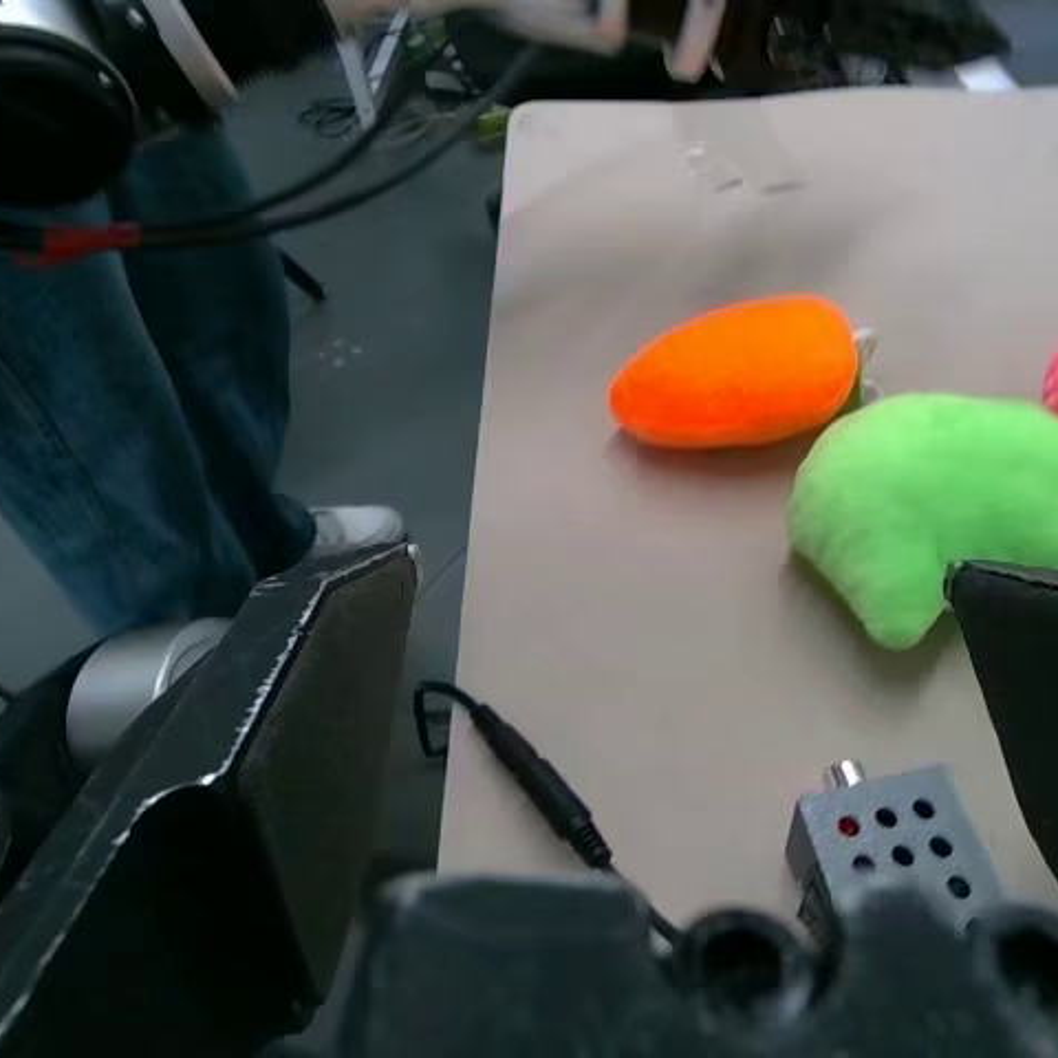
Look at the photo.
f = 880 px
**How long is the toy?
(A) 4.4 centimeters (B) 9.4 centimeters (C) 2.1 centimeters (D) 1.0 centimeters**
B

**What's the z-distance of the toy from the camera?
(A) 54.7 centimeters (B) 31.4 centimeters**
B

